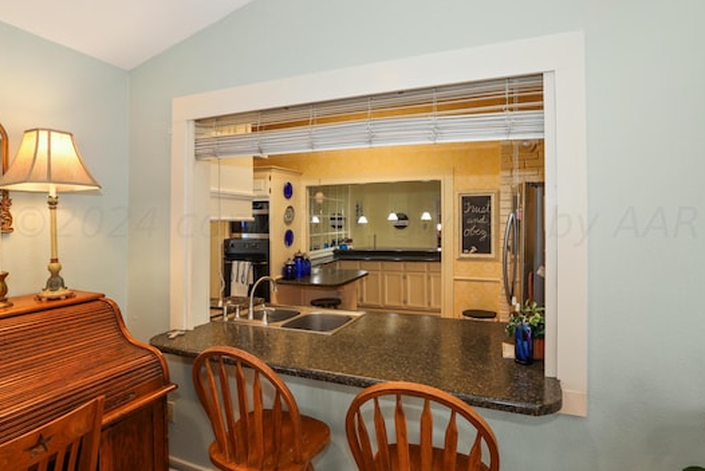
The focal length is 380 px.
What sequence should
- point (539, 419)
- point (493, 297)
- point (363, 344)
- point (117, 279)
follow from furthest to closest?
point (493, 297) → point (117, 279) → point (363, 344) → point (539, 419)

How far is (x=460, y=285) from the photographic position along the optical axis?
4780 millimetres

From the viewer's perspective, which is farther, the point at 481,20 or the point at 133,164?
the point at 133,164

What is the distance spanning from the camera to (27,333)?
1401mm

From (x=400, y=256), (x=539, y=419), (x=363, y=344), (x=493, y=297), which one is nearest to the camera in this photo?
(x=539, y=419)

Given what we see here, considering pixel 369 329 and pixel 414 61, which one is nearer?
pixel 414 61

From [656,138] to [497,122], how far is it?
20.8 inches

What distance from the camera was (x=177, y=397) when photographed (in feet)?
7.09

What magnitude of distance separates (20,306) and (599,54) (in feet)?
7.87

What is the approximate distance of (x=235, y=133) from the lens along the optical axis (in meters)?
2.19

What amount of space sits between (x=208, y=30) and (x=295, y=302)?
2887 millimetres

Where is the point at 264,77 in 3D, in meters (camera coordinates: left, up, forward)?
(0.45, 0.81, 1.91)

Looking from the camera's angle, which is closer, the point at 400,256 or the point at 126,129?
the point at 126,129

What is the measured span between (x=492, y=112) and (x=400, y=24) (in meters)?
0.56

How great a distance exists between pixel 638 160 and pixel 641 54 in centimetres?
37

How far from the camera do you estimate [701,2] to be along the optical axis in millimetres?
1229

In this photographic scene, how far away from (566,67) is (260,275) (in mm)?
3859

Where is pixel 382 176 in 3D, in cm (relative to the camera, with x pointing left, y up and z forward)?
(-41, 81, 510)

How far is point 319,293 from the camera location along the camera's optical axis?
4301mm

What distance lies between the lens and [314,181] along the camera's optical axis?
5.25 m

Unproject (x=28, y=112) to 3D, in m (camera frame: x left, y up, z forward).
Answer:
(1.56, 0.60, 1.80)

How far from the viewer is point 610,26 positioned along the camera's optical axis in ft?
4.37

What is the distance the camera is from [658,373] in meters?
1.32
